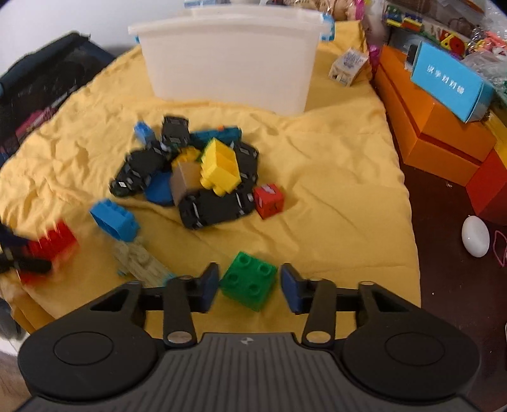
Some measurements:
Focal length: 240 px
Depth to the red cube, please. Answer in inches. -> approximately 7.7 inches
How far away does the toy dinosaur sit from the point where this was shot? Answer in inches. -> approximately 6.5 inches
nearer the camera? the green brick located at column 248, row 280 or the blue brick located at column 114, row 220 -> the green brick
distance camera the white container
Answer in inches. -> approximately 9.6 inches
Set the gripper width for the red cube: how wide is it? Answer in inches. -> approximately 1.0 inches
Please determine how far apart the blue brick located at column 114, row 220 and the white container located at column 228, row 57 are. Answer in inches. -> approximately 9.0 inches
